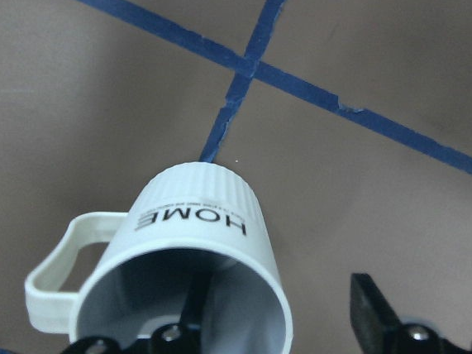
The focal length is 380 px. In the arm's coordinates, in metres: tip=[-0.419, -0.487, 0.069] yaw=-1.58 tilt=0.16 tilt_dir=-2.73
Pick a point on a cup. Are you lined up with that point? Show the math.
Cup: pixel (194, 221)
Where the gripper would land: (280, 294)
Gap right in the image: about -0.033 m
Gap up in the image: about 0.036 m
Image right, in the arm's axes = (cos(yaw), sin(yaw)) = (cos(-1.58), sin(-1.58)) = (-0.009, -1.000)
Image up, in the arm's axes = (-sin(yaw), cos(yaw)) = (1.000, -0.009)
Move = gap right * image right + gap up * image up = -0.033 * (-0.009, -1.000) + 0.036 * (1.000, -0.009) = (0.036, 0.033) m
Target = tip + move = (-0.419, -0.487) + (0.036, 0.033) = (-0.383, -0.454) m
Length of the move = sqrt(0.036^2 + 0.033^2) = 0.049 m
Lined up (within 0.02 m)? 0.049 >= 0.02, so no
